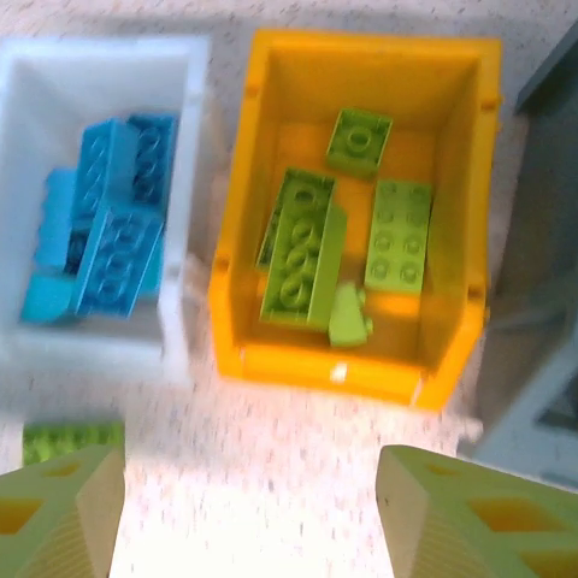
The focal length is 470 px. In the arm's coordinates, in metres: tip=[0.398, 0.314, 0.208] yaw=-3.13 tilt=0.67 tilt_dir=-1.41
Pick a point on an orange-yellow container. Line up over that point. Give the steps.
Orange-yellow container: pixel (337, 367)
Where the gripper would land: (288, 416)
Gap right in the image ≈ 0.027 m
Gap up in the image ≈ 0.026 m
Image right, in the arm's axes = (cos(yaw), sin(yaw)) = (cos(-3.13), sin(-3.13)) = (-1.000, -0.012)
Image up, in the arm's axes = (-sin(yaw), cos(yaw)) = (0.012, -1.000)
Move = gap right × image right + gap up × image up = 0.027 × (-1.000, -0.012) + 0.026 × (0.012, -1.000) = (-0.027, -0.026) m
New position = tip + move = (0.398, 0.314) + (-0.027, -0.026) = (0.371, 0.288) m
Distance to move = √((-0.027)² + (-0.026)²) = 0.037 m
Lined up before the move (within 0.02 m)? 0.037 ≥ 0.02, so no
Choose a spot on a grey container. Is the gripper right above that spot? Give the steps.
Grey container: pixel (554, 302)
Where the gripper would land: (288, 416)
Gap right in the image ≈ 0.110 m
Gap up in the image ≈ 0.047 m
Image right, in the arm's axes = (cos(yaw), sin(yaw)) = (cos(-3.13), sin(-3.13)) = (-1.000, -0.012)
Image up, in the arm's axes = (-sin(yaw), cos(yaw)) = (0.012, -1.000)
Move = gap right × image right + gap up × image up = 0.110 × (-1.000, -0.012) + 0.047 × (0.012, -1.000) = (-0.109, -0.048) m
New position = tip + move = (0.398, 0.314) + (-0.109, -0.048) = (0.289, 0.266) m
Distance to move = √((-0.109)² + (-0.048)²) = 0.119 m
Lined up (within 0.02 m)? 0.119 ≥ 0.02, so no
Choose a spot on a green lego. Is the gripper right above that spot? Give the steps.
Green lego: pixel (74, 437)
Where the gripper would land: (288, 416)
Gap right in the image ≈ -0.130 m
Gap up in the image ≈ -0.012 m
Image right, in the arm's axes = (cos(yaw), sin(yaw)) = (cos(-3.13), sin(-3.13)) = (-1.000, -0.012)
Image up, in the arm's axes = (-sin(yaw), cos(yaw)) = (0.012, -1.000)
Move = gap right × image right + gap up × image up = -0.130 × (-1.000, -0.012) + (-0.012) × (0.012, -1.000) = (0.130, 0.014) m
New position = tip + move = (0.398, 0.314) + (0.130, 0.014) = (0.528, 0.328) m
Distance to move = √(0.130² + 0.014²) = 0.131 m
Lined up (within 0.02 m)? 0.131 ≥ 0.02, so no
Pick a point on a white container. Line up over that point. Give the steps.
White container: pixel (98, 343)
Where the gripper would land: (288, 416)
Gap right in the image ≈ -0.101 m
Gap up in the image ≈ 0.041 m
Image right, in the arm's axes = (cos(yaw), sin(yaw)) = (cos(-3.13), sin(-3.13)) = (-1.000, -0.012)
Image up, in the arm's axes = (-sin(yaw), cos(yaw)) = (0.012, -1.000)
Move = gap right × image right + gap up × image up = -0.101 × (-1.000, -0.012) + 0.041 × (0.012, -1.000) = (0.101, -0.040) m
New position = tip + move = (0.398, 0.314) + (0.101, -0.040) = (0.499, 0.274) m
Distance to move = √(0.101² + (-0.040)²) = 0.109 m
Lined up before the move (within 0.02 m)? 0.109 ≥ 0.02, so no
